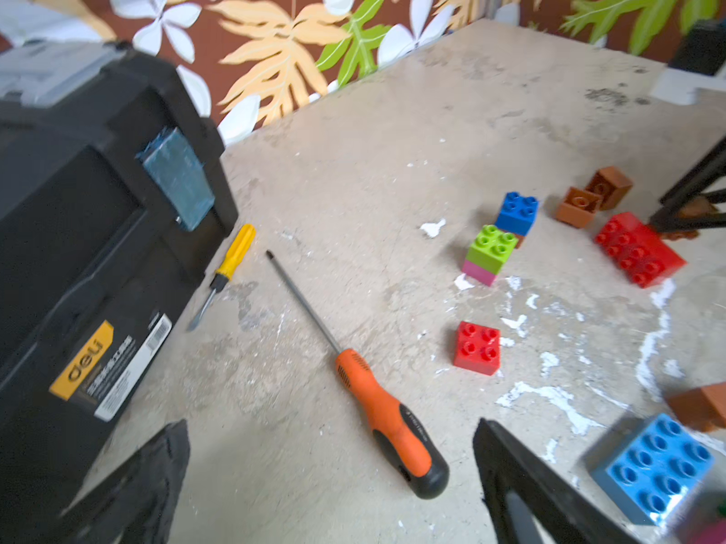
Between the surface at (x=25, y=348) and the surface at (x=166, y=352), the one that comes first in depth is the surface at (x=25, y=348).
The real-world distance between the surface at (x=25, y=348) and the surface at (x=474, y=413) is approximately 30.1 centimeters.
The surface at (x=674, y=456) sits 21.9 centimeters from the camera.
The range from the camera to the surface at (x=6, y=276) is 14.6 centimeters.
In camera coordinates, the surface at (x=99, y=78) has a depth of 19.9 centimeters.
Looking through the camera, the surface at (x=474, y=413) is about 25.1 centimeters away.
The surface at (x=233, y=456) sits 23.0 centimeters from the camera.
